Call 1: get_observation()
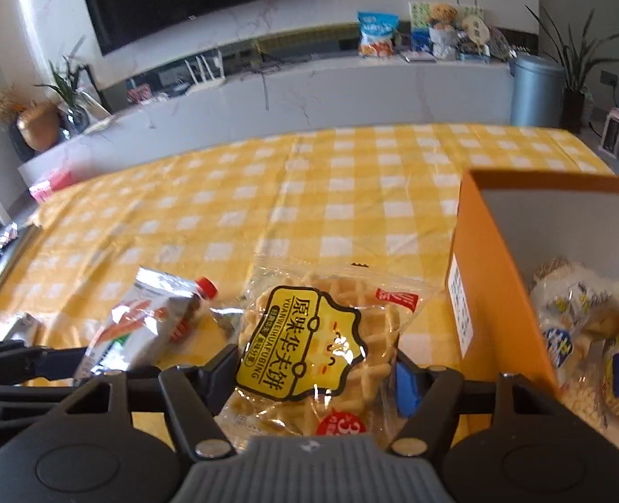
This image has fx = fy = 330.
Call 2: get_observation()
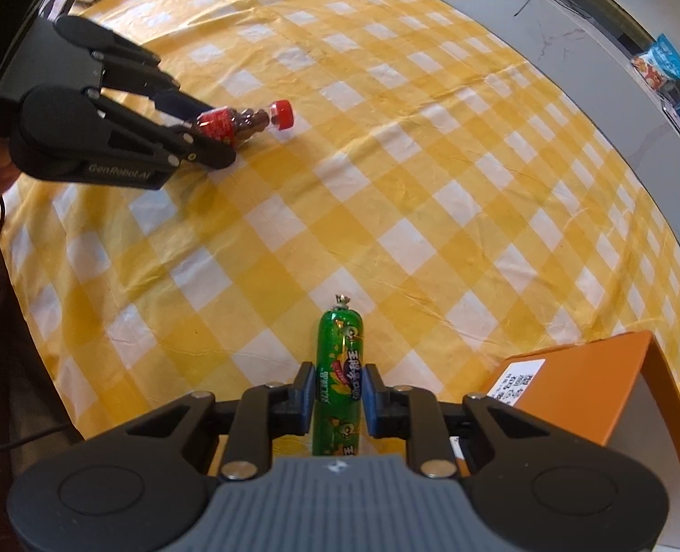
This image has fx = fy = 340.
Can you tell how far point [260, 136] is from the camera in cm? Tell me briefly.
The depth of point [260, 136] is 21.8 centimeters.
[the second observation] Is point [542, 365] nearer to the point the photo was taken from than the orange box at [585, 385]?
No
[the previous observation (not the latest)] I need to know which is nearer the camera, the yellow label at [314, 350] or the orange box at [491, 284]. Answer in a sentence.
Of the yellow label at [314, 350] and the orange box at [491, 284], the camera is closer to the yellow label.
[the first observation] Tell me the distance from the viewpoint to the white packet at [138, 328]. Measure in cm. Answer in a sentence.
The distance from the camera to the white packet at [138, 328] is 16.0 centimeters.
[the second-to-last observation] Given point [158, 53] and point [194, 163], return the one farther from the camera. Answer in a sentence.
Of point [158, 53] and point [194, 163], the camera is farther from point [158, 53].
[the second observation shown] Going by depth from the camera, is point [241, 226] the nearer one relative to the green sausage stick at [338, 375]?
No
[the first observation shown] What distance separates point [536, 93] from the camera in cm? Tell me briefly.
The camera is separated from point [536, 93] by 105.1 centimeters.
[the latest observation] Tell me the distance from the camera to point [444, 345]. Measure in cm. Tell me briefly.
The camera sees point [444, 345] at a depth of 19.2 centimeters.
